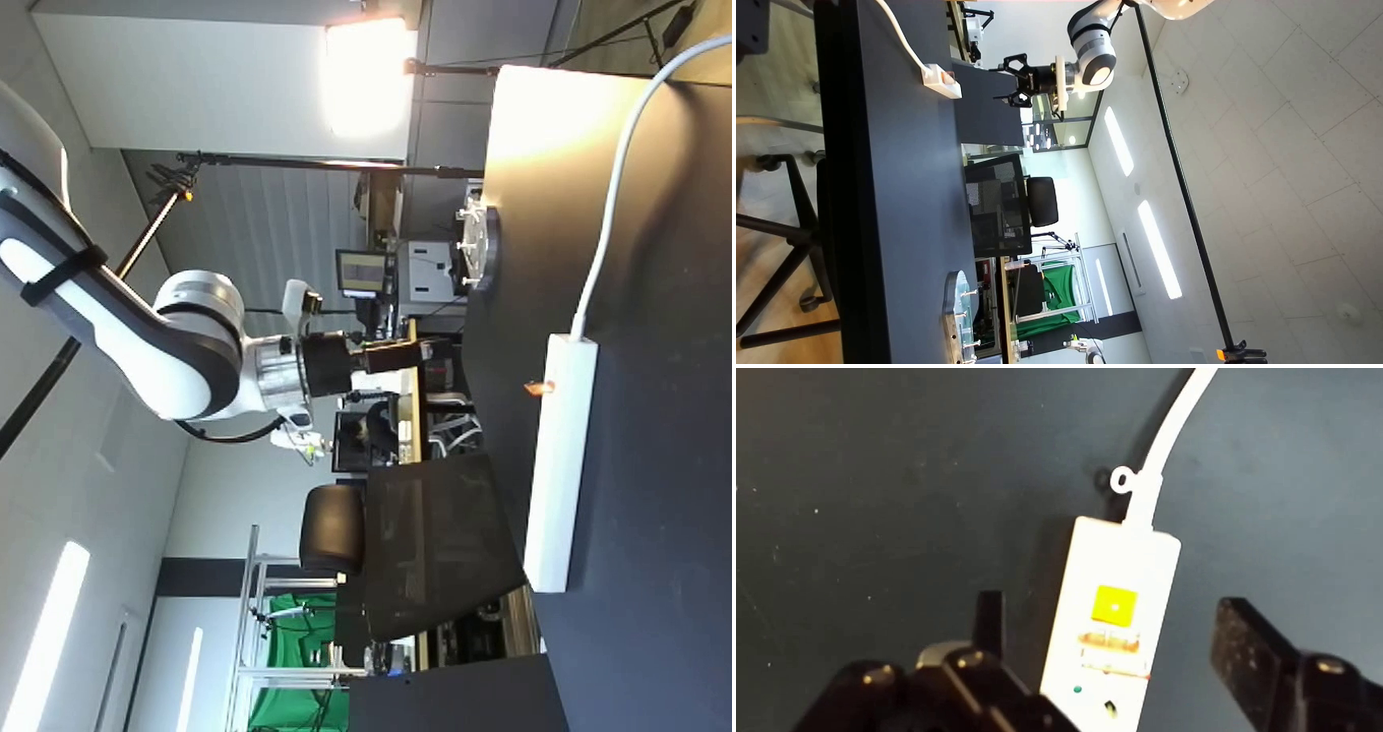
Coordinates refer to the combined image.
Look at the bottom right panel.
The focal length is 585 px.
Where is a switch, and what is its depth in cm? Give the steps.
Location: (1113, 606)
Edge pixels: (1095, 601), (1133, 610)
Apparent size = √((1133 - 1095)² + (610 - 601)²) = 39 px
Real size ≈ 2.1 cm
Depth = focal length · real size / apparent size = 585 · 2.1 / 39 = 31.5 cm
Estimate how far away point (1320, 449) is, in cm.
32.1
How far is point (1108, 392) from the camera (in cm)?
31.7
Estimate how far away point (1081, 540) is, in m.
0.32
